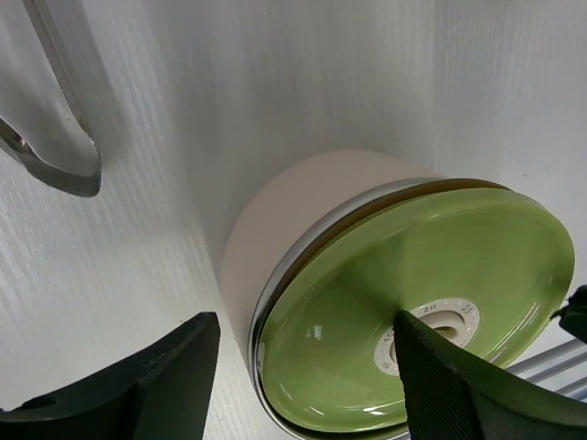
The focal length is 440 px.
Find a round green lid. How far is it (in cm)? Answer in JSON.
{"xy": [477, 259], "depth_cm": 14.0}
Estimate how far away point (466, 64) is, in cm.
19.7
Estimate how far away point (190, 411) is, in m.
0.12
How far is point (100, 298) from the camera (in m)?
0.18
